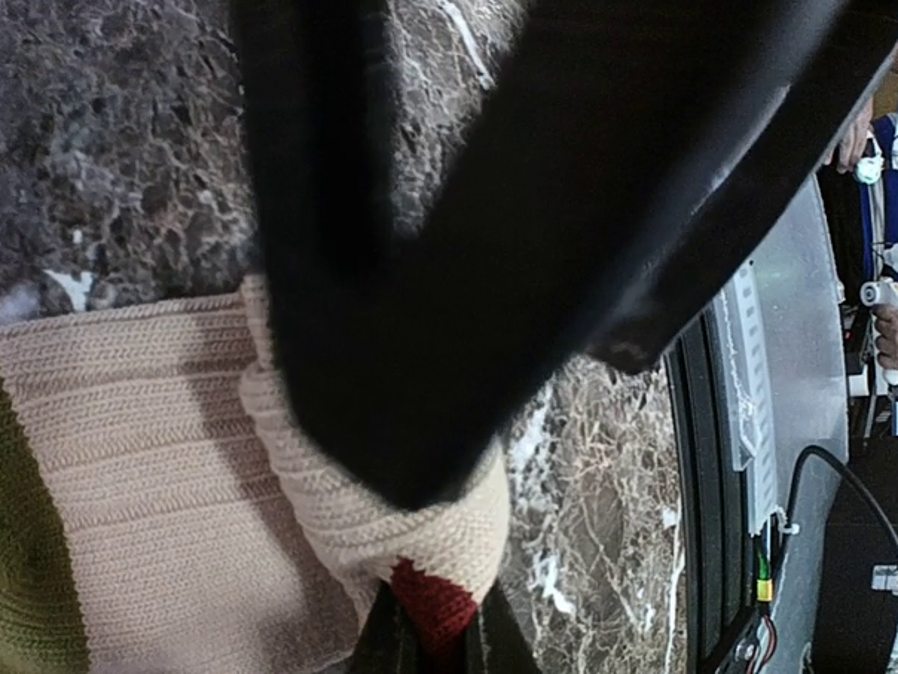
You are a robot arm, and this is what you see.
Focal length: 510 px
(1) Checking alignment with the tan ribbed sock located at (198, 576): does the arm go left or right?
Solution: left
